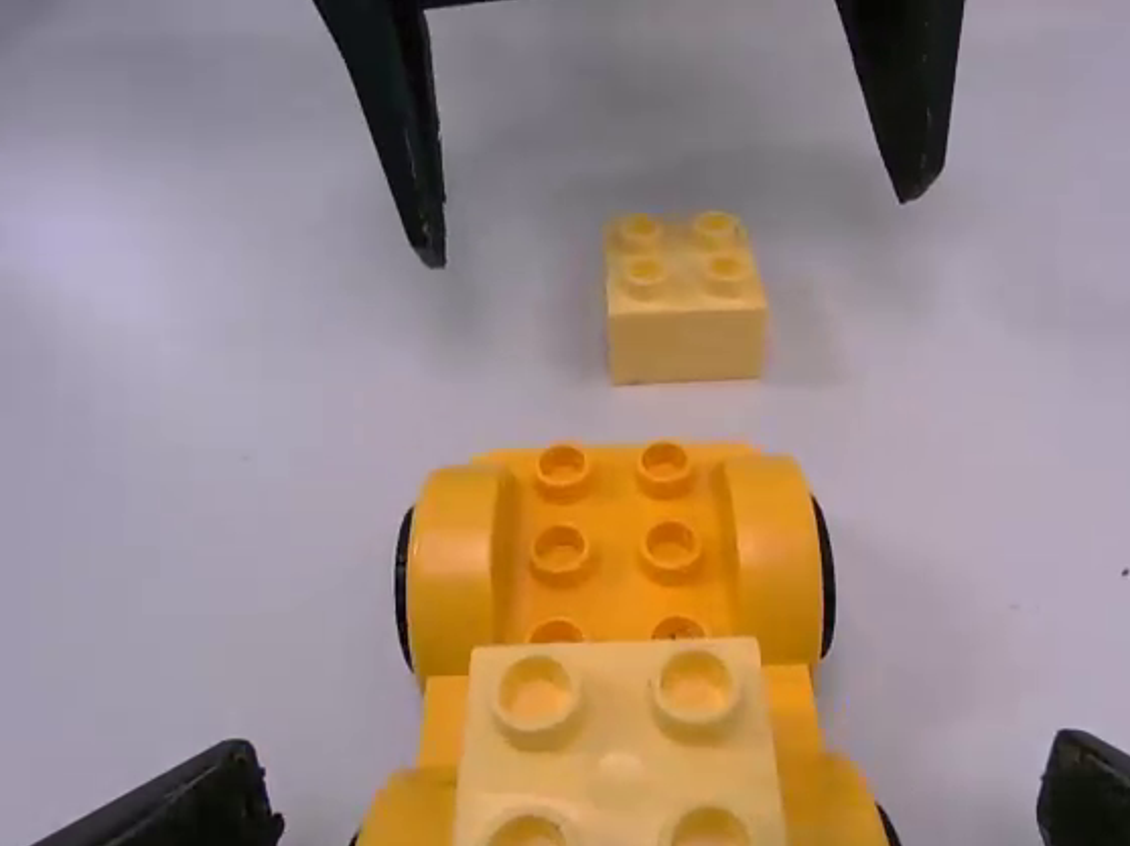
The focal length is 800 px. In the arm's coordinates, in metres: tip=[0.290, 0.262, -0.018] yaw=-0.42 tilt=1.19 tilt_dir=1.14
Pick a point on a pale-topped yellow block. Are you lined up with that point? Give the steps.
Pale-topped yellow block: at (684, 293)
Spot straight below the gripper: (655, 781)
Gap right in the image ≈ 0.007 m
Gap up in the image ≈ 0.100 m
Image right, in the arm's axes = (cos(yaw), sin(yaw)) = (cos(-0.42), sin(-0.42)) = (0.913, -0.408)
Image up, in the arm's axes = (-sin(yaw), cos(yaw)) = (0.408, 0.913)
Move = gap right · image right + gap up · image up = 0.007 · (0.913, -0.408) + 0.100 · (0.408, 0.913) = (0.047, 0.088) m
New position = tip + move = (0.290, 0.262) + (0.047, 0.088) = (0.337, 0.350) m
Distance to move = √(0.047² + 0.088²) = 0.100 m
Lined up (within 0.02 m)? 0.100 ≥ 0.02, so no
